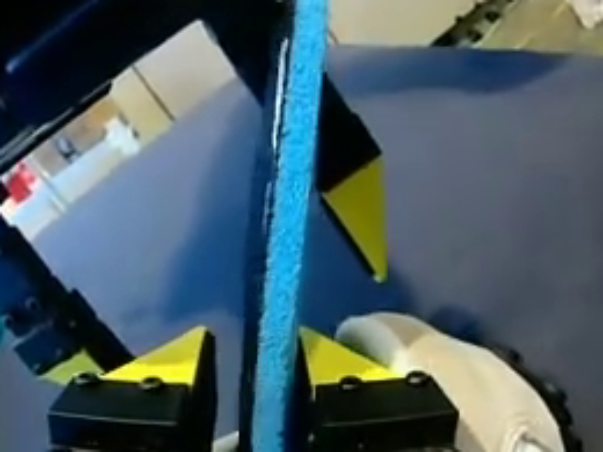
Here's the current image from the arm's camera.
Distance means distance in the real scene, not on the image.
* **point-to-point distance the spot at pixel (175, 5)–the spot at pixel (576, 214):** 230mm
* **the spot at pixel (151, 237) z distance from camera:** 544mm
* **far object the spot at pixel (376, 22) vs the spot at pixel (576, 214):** the spot at pixel (376, 22)
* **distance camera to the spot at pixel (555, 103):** 315mm
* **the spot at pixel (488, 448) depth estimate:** 88mm
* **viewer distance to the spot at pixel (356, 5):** 2100mm
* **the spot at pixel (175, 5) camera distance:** 109mm
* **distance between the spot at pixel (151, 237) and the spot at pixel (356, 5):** 1913mm
